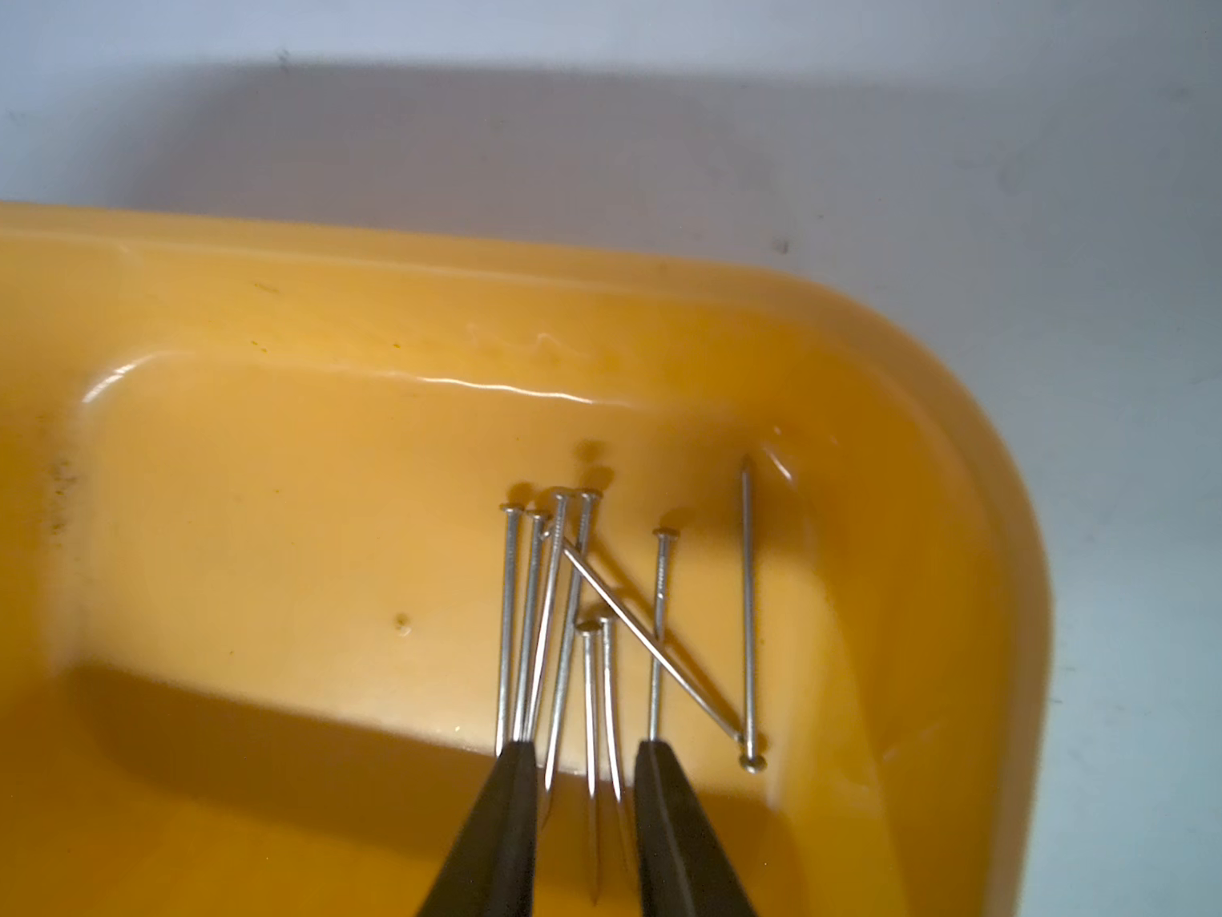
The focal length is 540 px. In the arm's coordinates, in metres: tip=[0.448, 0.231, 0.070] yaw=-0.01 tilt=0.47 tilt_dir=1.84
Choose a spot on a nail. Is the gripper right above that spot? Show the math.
Nail: pixel (513, 508)
Where the gripper would land: (610, 663)
Error right in the image ≈ -0.026 m
Error up in the image ≈ 0.039 m
Image right, in the arm's axes = (cos(yaw), sin(yaw)) = (cos(-0.01), sin(-0.01)) = (1.000, -0.010)
Image up, in the arm's axes = (-sin(yaw), cos(yaw)) = (0.010, 1.000)
Move = error right × image right + error up × image up = -0.026 × (1.000, -0.010) + 0.039 × (0.010, 1.000) = (-0.026, 0.039) m
Goal = tip + move = (0.448, 0.231) + (-0.026, 0.039) = (0.422, 0.270) m
Distance to move = √((-0.026)² + 0.039²) = 0.047 m
Lined up (within 0.02 m)? 0.047 ≥ 0.02, so no
